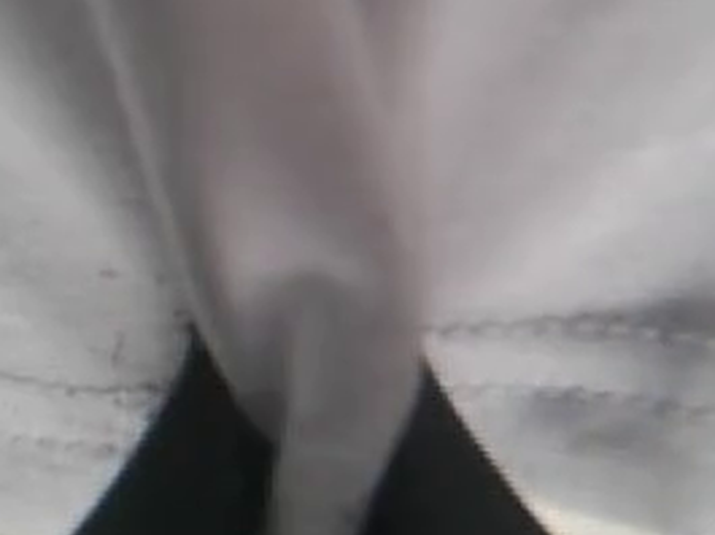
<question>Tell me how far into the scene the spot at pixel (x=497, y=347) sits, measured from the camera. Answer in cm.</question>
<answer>Depth: 11.8cm.</answer>
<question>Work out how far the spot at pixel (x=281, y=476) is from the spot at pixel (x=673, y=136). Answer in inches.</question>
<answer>That's roughly 1.6in.</answer>
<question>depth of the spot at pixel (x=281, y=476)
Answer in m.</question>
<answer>Somewhere near 0.095m.</answer>
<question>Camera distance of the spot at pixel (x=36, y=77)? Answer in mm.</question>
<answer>Close to 102mm.</answer>
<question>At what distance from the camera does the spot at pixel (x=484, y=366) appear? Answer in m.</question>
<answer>That's 0.119m.</answer>
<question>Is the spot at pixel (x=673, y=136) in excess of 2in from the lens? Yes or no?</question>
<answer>yes</answer>
